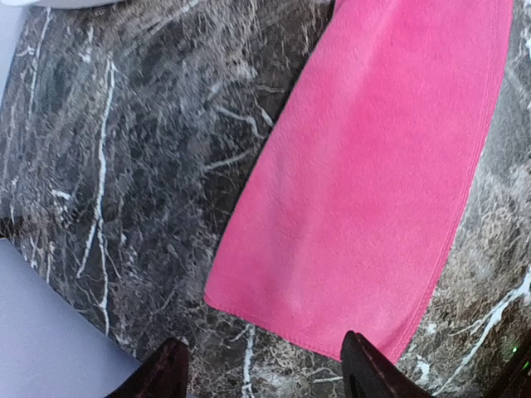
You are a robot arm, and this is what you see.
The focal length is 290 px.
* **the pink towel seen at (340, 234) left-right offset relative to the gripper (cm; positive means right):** 4.9
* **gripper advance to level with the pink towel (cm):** 8.8
